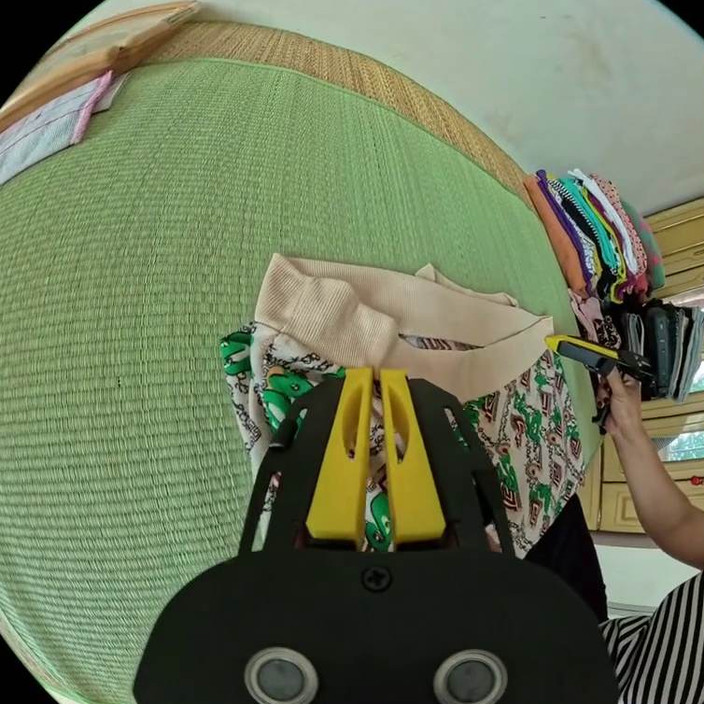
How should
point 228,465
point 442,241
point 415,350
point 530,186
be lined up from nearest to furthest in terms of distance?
1. point 228,465
2. point 415,350
3. point 442,241
4. point 530,186

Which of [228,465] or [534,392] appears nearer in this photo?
[228,465]

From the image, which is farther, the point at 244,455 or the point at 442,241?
the point at 442,241

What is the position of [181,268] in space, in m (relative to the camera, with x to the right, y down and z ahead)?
(-0.160, -0.081, 0.215)

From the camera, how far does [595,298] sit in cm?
87.1

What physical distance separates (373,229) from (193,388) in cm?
28.9

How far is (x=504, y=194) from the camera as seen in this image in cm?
66.0

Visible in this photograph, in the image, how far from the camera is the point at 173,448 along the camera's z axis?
0.179 meters

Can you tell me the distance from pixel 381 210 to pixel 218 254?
0.237 m

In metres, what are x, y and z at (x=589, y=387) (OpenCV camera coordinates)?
(0.883, 0.110, 0.725)

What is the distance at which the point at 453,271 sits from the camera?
16.07 inches

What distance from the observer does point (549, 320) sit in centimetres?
56.6

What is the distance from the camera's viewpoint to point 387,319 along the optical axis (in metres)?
0.291

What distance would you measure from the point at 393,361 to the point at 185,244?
251 mm

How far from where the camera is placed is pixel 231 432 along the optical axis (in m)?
0.208

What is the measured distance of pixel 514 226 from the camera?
2.059ft

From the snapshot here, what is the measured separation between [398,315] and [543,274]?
668 millimetres

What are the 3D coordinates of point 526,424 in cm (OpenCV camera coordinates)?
(32.4, 13.0, 41.1)

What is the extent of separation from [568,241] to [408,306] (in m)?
0.943

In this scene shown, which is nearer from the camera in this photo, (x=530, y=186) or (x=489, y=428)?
(x=489, y=428)

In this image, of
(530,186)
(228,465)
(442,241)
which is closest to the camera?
(228,465)

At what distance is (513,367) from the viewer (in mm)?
423

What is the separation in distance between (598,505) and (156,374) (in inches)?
107.37
